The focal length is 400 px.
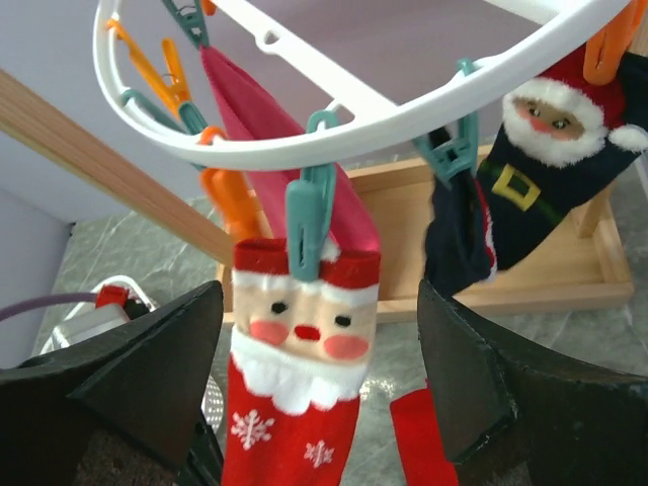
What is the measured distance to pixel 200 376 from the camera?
0.409 feet

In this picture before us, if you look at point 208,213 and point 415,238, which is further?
point 208,213

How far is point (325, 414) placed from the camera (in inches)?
7.66

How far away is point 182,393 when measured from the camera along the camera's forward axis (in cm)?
10.9

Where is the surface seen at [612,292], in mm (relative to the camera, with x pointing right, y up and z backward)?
(314, -57, -441)

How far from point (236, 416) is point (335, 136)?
0.15 metres

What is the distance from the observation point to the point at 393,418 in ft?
1.58

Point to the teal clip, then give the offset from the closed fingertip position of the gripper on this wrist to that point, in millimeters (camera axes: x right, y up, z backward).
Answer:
(309, 218), offset (-4, 28, -10)

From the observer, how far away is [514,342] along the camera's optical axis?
8.8 cm

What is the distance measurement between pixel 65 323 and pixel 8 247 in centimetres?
80.3

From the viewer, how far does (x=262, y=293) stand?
7.08 inches

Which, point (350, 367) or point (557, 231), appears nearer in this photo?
point (350, 367)

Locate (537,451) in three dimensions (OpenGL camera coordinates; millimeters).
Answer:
(33, -34, -63)

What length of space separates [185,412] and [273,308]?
0.07 meters

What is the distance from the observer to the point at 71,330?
0.25 meters

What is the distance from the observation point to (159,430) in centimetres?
9.5

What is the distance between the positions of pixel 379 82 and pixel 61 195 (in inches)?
29.30

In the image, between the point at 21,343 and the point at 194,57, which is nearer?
the point at 194,57

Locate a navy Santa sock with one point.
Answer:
(537, 172)
